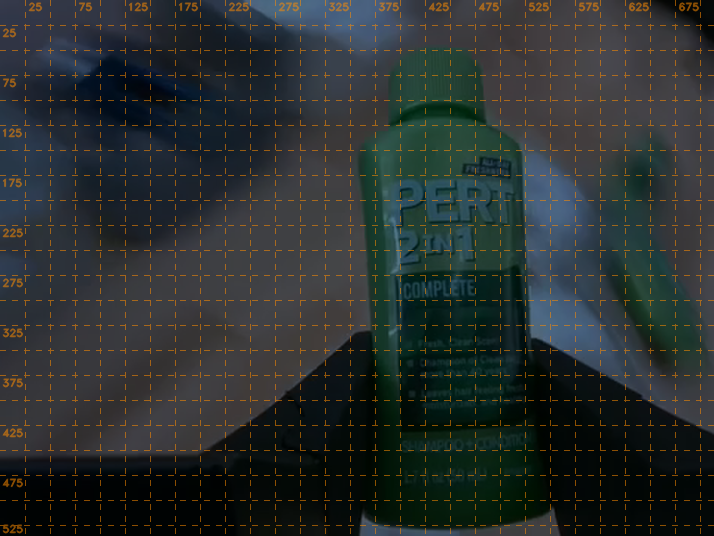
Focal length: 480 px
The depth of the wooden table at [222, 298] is 28.1 cm.
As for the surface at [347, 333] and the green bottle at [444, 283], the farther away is the surface at [347, 333].
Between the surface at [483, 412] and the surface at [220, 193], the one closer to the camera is the surface at [483, 412].
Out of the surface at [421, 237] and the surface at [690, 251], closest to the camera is the surface at [421, 237].
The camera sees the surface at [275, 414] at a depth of 7.1 cm.
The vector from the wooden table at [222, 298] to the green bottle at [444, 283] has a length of 21.6 cm.
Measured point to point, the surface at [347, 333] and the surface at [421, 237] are 19.4 cm apart.
